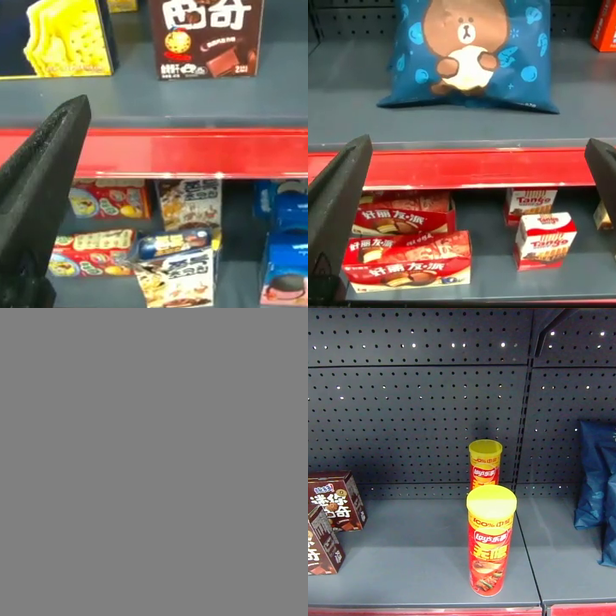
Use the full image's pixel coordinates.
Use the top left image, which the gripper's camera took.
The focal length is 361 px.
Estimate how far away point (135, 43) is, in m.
0.374
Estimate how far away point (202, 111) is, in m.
0.290
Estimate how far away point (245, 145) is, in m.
0.280
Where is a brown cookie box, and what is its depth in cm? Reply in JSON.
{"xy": [204, 1], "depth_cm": 27.4}
